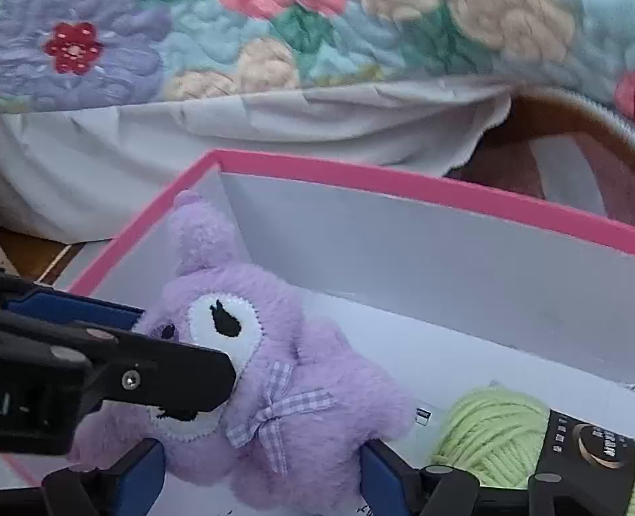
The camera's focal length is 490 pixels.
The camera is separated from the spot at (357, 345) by 303 mm.
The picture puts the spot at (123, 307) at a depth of 166 mm.
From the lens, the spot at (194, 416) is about 144 mm away.
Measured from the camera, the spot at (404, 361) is 288 mm away.
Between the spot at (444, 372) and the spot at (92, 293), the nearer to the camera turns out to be the spot at (92, 293).
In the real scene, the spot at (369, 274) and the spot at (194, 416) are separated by 174 mm, point to point.
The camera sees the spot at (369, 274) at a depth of 299 mm.
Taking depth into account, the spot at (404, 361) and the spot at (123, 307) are 177 mm apart.
